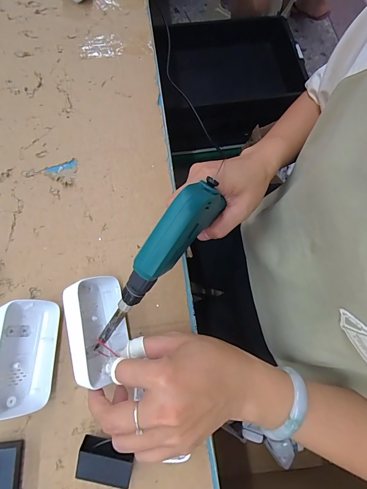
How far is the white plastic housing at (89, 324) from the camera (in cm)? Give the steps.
Edge pixels: (88, 277), (106, 386)
Real span ≈ 10.9 cm
Span in pixels = √((106 - 88)² + (386 - 277)²) = 110 px
Focal length ≈ 290 px
Depth = focal length · real span / span in pixels = 290 · 10.9 / 110 = 28.7 cm
